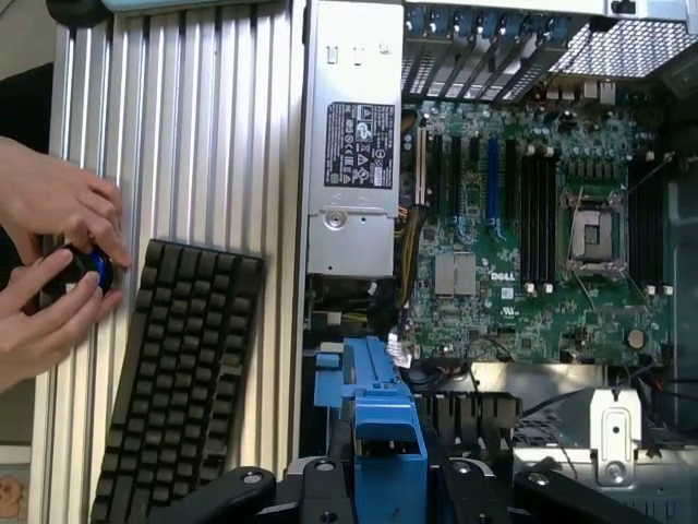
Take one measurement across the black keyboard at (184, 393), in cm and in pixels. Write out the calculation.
Actual size: about 11.5 cm
Edges: (124, 380), (235, 404)
Apparent size = sqrt((235 - 124)^2 + (404 - 380)^2) = 114 px
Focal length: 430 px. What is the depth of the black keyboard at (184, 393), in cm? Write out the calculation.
Distance from the camera = focal length * actual size / apparent size = 430 * 11.5 / 114 = 43.4 cm
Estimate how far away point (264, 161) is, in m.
0.484
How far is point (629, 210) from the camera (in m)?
0.479
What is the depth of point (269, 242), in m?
0.479
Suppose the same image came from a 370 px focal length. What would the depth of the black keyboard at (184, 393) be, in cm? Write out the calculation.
Distance from the camera = focal length * actual size / apparent size = 370 * 11.5 / 114 = 37.3 cm
